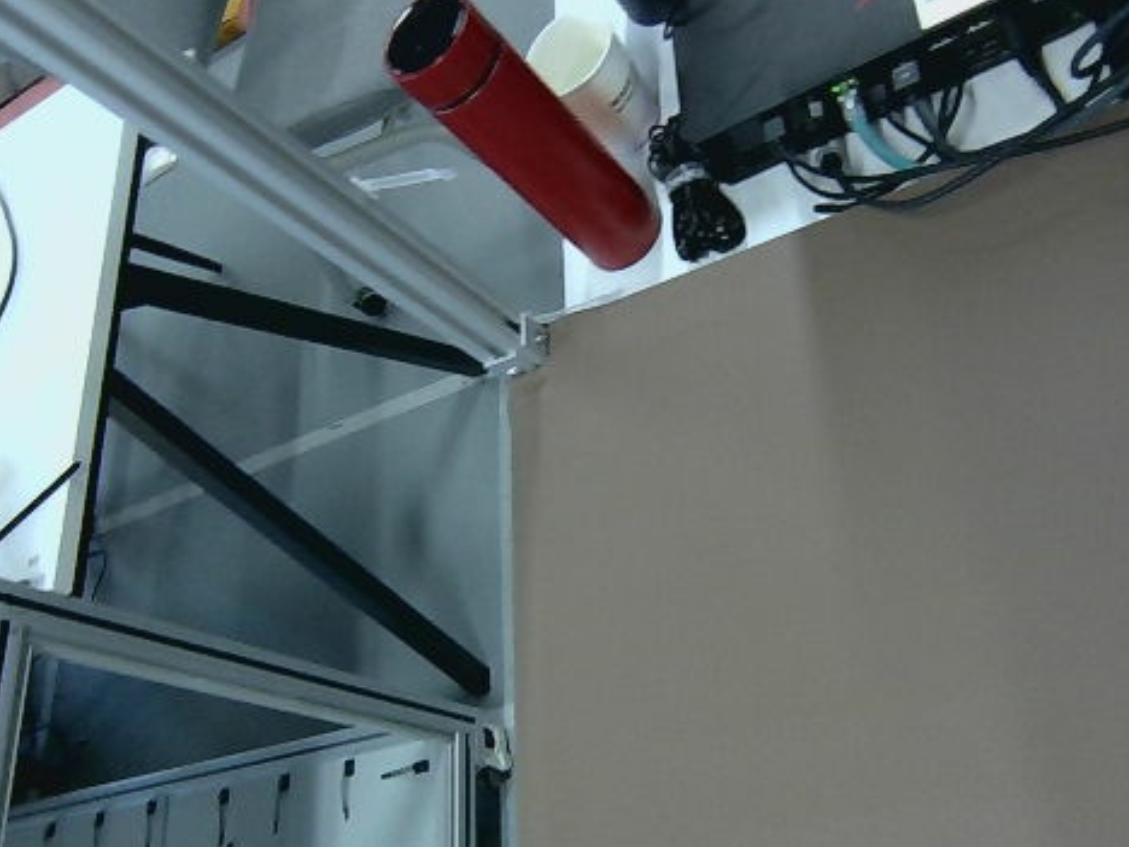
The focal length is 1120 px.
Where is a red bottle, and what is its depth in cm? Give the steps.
Pixel: (519, 126)
Opposite edges: (402, 12), (645, 254)
Span in the image = sqrt((645 - 402)^2 + (254 - 12)^2) = 343 px
Real span: about 21.0 cm
Depth = focal length * real span / span in the image = 1120 * 21.0 / 343 = 68.6 cm
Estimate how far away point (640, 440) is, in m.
0.715
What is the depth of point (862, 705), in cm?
57.5
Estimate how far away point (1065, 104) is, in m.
0.594
